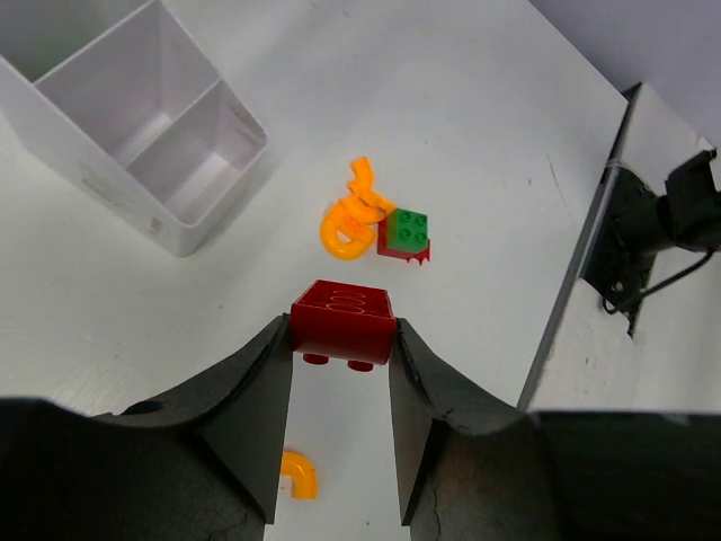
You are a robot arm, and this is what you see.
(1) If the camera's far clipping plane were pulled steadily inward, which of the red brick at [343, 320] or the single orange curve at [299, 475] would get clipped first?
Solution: the single orange curve
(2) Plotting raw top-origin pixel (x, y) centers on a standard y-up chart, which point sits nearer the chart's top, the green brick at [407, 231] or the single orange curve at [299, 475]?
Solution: the single orange curve
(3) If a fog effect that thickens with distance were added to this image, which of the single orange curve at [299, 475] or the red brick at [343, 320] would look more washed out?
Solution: the single orange curve
